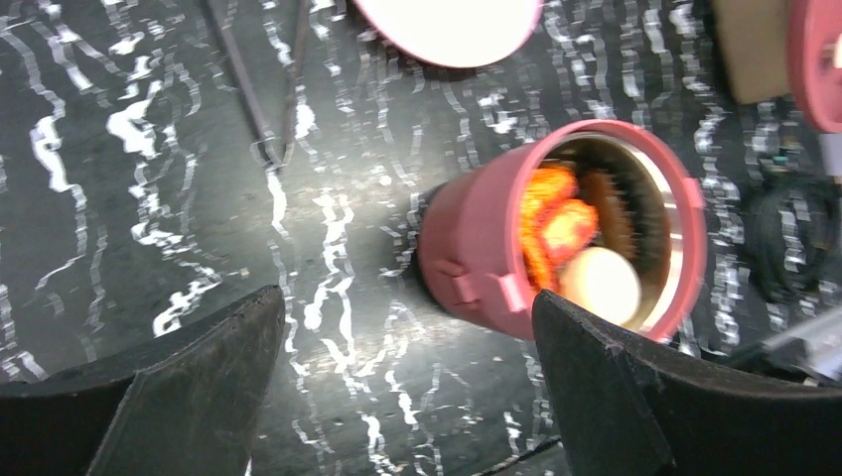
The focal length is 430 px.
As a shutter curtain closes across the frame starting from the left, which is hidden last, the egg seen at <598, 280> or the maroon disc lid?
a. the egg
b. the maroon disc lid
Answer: b. the maroon disc lid
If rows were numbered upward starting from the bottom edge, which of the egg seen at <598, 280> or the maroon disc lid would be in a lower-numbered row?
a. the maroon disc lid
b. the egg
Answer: b. the egg
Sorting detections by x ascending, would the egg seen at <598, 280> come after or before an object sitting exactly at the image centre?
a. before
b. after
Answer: b. after
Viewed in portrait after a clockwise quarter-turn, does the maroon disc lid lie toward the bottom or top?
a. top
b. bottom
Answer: b. bottom
